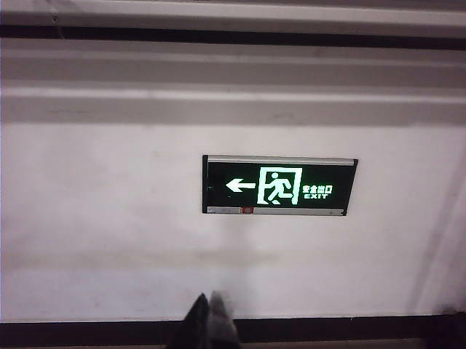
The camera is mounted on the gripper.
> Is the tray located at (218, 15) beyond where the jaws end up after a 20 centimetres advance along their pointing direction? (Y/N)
Y.
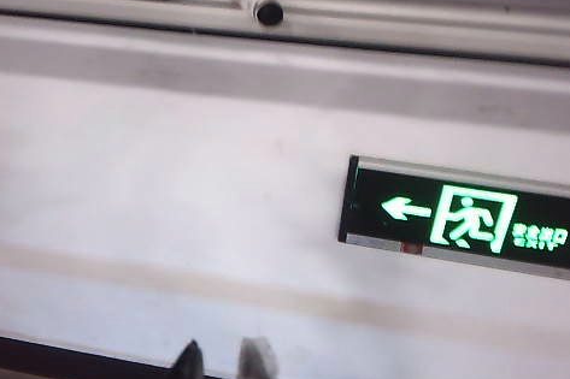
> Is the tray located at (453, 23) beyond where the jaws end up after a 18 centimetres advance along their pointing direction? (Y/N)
Y.
